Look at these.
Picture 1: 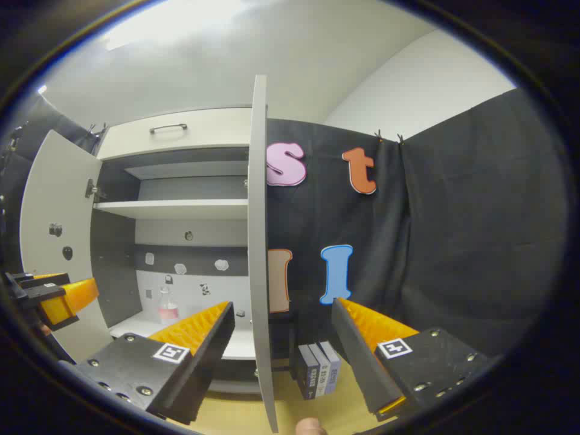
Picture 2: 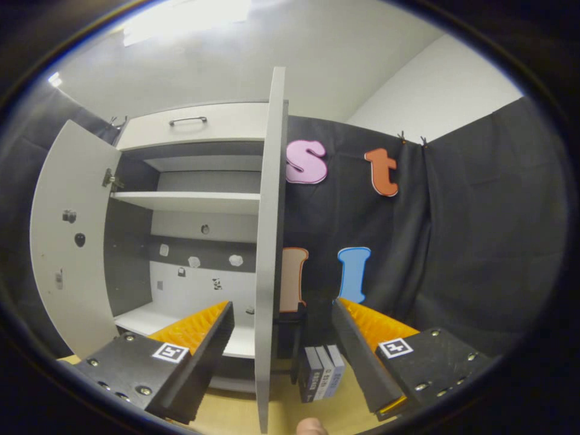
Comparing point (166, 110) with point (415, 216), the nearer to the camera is point (166, 110).
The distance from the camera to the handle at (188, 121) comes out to 41.2 centimeters.
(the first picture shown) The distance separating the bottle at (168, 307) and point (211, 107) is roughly 65.3 centimeters.
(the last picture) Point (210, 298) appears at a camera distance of 63.1 centimeters.
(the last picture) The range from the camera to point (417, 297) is 64.2 centimeters.
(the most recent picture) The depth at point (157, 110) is 41.4 centimeters.
